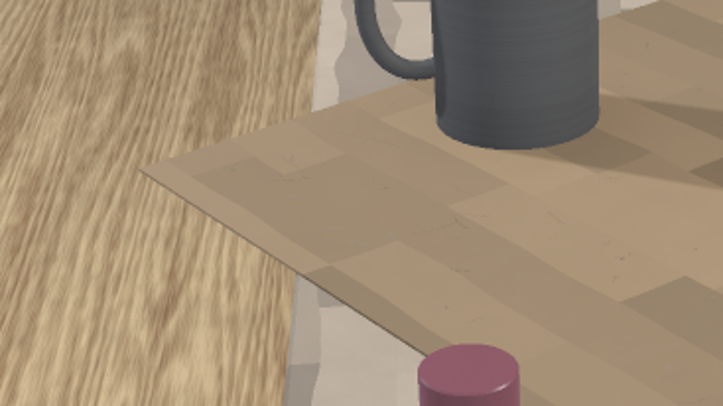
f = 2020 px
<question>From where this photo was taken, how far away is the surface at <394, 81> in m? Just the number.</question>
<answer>1.041</answer>
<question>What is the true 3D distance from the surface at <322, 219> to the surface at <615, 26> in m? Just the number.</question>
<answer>0.266</answer>
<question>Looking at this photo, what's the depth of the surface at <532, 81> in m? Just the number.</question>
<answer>0.937</answer>
